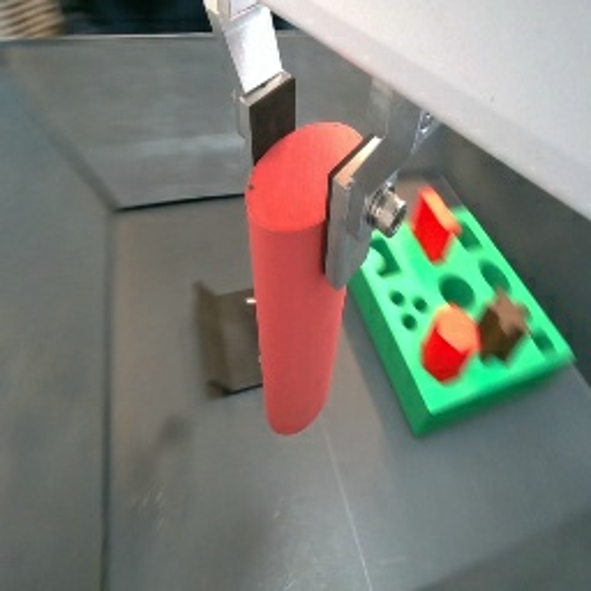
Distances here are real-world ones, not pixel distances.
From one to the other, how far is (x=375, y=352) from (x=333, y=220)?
15.71 inches

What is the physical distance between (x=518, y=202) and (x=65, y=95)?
750 millimetres

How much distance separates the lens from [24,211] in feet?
1.485

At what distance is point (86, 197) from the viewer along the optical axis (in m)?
0.556

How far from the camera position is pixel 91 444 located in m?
0.381

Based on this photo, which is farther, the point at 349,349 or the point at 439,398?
the point at 349,349

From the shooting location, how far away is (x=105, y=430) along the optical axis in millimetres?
410

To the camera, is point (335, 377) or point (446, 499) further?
point (335, 377)

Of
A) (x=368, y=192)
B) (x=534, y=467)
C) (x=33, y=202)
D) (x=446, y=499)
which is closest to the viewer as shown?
(x=368, y=192)

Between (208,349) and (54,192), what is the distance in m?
0.292

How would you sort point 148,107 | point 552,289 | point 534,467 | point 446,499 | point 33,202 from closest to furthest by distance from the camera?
point 446,499 → point 534,467 → point 33,202 → point 552,289 → point 148,107

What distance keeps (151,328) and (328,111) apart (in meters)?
0.434

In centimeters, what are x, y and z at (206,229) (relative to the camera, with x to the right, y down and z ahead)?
(-13.5, -8.1, 59.3)

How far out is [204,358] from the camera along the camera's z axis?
1.409 ft

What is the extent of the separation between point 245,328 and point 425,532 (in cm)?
28.1

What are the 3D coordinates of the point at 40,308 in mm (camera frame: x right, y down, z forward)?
(-284, 11, 408)

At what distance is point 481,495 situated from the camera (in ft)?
1.360

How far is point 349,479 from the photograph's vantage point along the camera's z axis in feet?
1.345

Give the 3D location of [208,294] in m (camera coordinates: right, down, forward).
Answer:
(-0.110, -0.001, 0.497)

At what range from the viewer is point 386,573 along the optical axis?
364 millimetres

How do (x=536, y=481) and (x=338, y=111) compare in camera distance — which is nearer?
(x=536, y=481)

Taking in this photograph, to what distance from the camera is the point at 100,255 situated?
1.713 feet

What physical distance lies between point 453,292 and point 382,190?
18.75 inches
